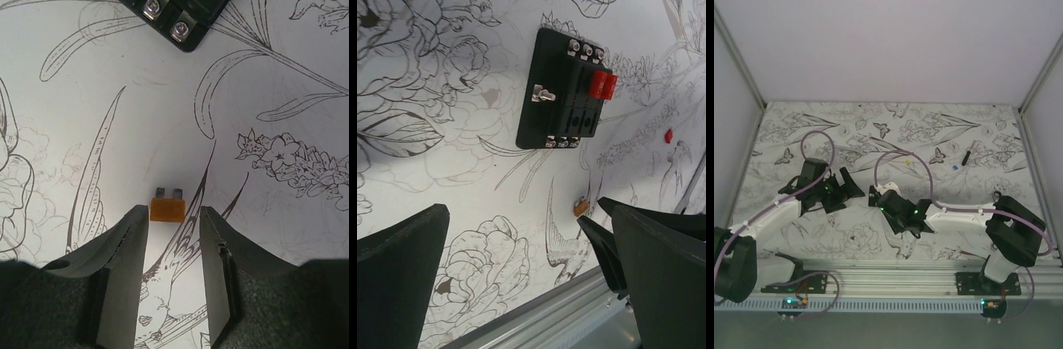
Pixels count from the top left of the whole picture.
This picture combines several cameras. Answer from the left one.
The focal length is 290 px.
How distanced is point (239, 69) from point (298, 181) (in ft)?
0.23

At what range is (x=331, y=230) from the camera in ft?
0.56

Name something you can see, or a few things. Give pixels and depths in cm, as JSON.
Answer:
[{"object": "loose orange fuse", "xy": [166, 208], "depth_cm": 14.9}]

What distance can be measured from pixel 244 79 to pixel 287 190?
6.6cm

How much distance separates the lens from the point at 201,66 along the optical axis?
142 millimetres

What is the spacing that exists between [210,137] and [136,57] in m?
0.05

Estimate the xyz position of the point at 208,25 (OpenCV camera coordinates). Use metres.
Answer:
(0.015, -0.066, 0.128)

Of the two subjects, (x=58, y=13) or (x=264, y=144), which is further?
(x=264, y=144)

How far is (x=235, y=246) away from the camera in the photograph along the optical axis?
9.2 cm

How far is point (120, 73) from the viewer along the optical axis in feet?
0.47

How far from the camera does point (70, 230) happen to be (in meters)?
0.17

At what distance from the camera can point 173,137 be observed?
0.15m

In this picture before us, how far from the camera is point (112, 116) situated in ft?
0.48

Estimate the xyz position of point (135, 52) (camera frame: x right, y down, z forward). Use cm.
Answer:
(-1.9, -5.8, 14.0)

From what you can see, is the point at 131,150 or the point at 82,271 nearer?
the point at 82,271

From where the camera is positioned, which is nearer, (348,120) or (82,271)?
(82,271)

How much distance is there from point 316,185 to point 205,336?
0.398 feet

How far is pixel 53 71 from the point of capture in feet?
0.46
